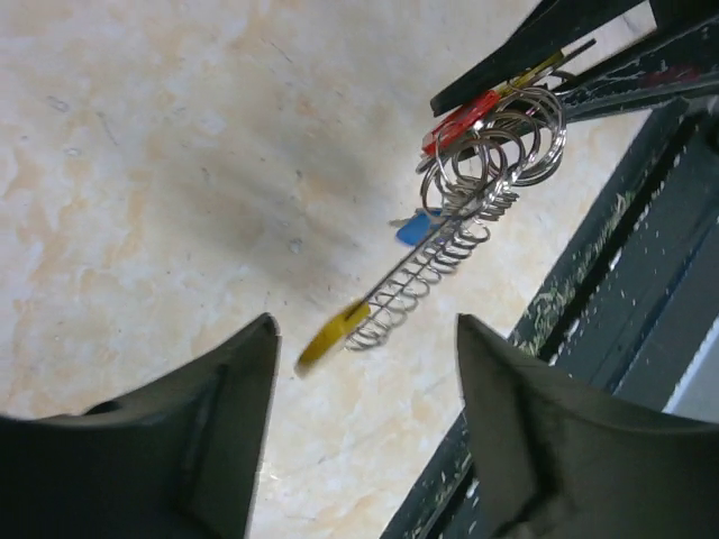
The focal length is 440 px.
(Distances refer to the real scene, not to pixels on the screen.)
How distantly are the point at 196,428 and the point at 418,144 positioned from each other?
0.793ft

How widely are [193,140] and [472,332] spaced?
197mm

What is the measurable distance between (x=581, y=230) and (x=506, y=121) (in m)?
0.25

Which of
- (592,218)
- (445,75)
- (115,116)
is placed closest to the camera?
(115,116)

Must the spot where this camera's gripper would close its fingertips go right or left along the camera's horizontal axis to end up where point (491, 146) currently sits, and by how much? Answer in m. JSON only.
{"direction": "right", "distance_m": 0.030}

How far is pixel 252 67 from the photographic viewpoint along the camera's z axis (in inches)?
10.00

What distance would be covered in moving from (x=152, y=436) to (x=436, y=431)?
272mm

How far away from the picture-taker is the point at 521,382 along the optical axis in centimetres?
9.2

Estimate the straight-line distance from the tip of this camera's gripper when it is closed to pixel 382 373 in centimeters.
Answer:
15.3

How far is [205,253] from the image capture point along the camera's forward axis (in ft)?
0.84

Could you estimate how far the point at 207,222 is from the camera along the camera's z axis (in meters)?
0.26

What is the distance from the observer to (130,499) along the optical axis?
6.3 centimetres

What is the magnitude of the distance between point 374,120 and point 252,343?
0.651 ft

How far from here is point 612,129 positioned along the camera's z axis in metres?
0.33

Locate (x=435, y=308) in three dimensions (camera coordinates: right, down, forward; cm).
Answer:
(4.8, 2.6, 30.0)

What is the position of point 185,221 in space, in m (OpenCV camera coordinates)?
(-0.103, -0.028, 0.252)

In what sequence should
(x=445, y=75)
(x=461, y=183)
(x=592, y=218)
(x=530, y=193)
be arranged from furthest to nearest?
(x=592, y=218) > (x=530, y=193) > (x=445, y=75) > (x=461, y=183)

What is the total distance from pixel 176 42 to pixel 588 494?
27.7 cm

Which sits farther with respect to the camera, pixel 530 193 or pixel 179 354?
pixel 530 193

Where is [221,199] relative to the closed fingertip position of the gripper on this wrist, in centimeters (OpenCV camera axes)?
(-8.5, -6.1, 10.7)

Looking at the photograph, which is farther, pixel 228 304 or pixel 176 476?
pixel 228 304

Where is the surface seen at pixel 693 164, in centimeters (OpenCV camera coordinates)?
(26.1, -8.4, 34.5)

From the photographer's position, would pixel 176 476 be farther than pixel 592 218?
No

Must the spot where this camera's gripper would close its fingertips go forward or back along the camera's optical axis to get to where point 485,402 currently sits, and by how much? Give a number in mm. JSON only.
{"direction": "back", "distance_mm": 32}

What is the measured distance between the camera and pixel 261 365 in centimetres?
12.9

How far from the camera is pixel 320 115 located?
267 mm

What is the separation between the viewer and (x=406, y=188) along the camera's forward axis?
286 millimetres
